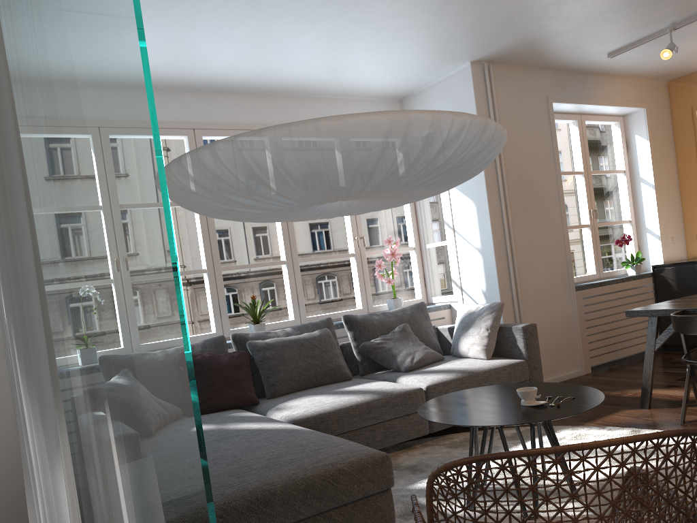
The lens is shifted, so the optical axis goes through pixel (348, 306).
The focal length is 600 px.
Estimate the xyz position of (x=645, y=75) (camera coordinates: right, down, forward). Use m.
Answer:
(3.00, -2.33, 6.07)

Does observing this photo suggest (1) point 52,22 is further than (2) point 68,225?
No

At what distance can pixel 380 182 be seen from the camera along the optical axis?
7.13 feet

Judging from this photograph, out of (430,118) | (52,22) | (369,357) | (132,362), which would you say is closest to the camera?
(132,362)

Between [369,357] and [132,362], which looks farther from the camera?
[369,357]

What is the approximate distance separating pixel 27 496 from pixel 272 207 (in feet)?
4.20

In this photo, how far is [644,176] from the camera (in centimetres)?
628

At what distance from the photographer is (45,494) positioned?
1637mm

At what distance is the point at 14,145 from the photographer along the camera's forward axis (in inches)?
64.7

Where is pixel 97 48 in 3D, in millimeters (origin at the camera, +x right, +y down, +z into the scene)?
(-392, -403, 940)

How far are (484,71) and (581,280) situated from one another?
2.25 metres

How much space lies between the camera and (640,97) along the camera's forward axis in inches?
242

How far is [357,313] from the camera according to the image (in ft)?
17.7

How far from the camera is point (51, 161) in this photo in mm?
1562

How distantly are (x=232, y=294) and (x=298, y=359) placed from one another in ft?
168

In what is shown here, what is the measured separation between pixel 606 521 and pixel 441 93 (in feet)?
15.1

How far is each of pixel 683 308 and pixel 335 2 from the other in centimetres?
287

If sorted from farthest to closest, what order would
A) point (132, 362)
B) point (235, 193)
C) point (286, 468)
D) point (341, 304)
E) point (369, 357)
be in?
point (341, 304) → point (369, 357) → point (286, 468) → point (235, 193) → point (132, 362)

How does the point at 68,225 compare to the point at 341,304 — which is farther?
the point at 341,304

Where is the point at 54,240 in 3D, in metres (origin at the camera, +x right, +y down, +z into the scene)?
(-0.84, -0.19, 1.73)

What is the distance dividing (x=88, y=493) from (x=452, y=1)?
3473mm

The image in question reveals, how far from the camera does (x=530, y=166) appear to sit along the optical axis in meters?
5.27

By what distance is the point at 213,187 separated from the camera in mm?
2152
